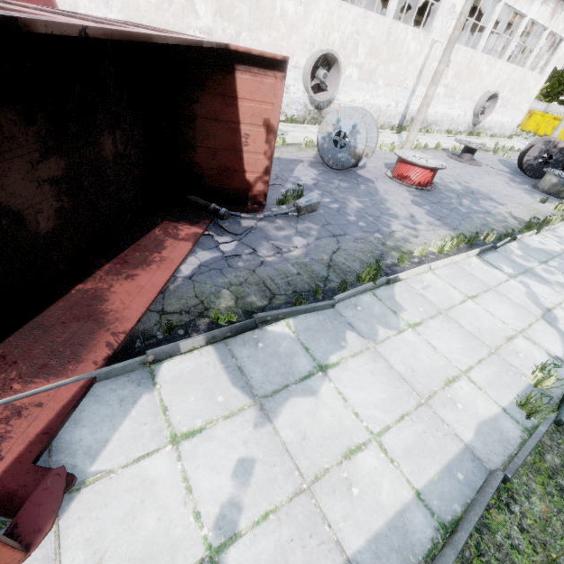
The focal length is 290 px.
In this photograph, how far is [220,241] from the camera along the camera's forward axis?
19.3 feet

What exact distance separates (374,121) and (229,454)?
11183 mm

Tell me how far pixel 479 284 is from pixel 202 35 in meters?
13.9

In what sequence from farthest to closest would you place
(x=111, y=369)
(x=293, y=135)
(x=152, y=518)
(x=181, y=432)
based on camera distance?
(x=293, y=135)
(x=111, y=369)
(x=181, y=432)
(x=152, y=518)

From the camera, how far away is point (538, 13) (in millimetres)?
21551

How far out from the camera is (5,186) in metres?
3.11

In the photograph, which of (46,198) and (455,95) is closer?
(46,198)

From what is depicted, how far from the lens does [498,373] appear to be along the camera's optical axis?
14.9ft

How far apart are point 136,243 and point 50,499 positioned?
12.6 ft

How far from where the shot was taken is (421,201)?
33.4ft

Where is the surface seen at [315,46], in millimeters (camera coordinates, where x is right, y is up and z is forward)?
(1680, 11838, 14622)

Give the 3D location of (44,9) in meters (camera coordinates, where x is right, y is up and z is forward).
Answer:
(-2.25, 2.59, 2.74)

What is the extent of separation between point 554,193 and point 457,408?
16409mm

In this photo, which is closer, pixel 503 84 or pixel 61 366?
pixel 61 366

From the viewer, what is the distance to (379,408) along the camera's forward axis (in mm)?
3681

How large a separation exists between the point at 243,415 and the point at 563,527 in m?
3.54

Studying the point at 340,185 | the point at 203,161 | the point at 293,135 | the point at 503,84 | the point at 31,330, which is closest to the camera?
the point at 31,330

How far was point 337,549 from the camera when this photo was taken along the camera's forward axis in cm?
254

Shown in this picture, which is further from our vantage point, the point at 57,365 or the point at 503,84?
the point at 503,84

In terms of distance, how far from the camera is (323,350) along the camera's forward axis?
4235 millimetres

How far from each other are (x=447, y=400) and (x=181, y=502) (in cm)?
348

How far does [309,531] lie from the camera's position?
2600mm

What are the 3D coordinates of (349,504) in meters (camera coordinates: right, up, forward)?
(0.66, -2.18, 2.81)
